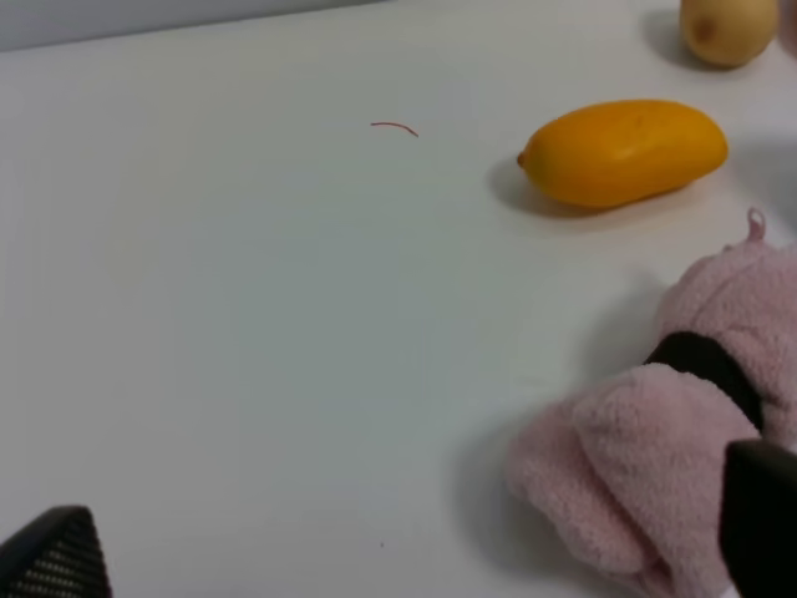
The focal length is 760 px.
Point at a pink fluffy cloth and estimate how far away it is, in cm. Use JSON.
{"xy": [620, 461], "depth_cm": 26.8}
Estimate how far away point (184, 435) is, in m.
0.387
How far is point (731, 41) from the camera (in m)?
0.521
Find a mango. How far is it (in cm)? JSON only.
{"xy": [613, 155], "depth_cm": 41.7}
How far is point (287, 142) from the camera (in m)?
0.552
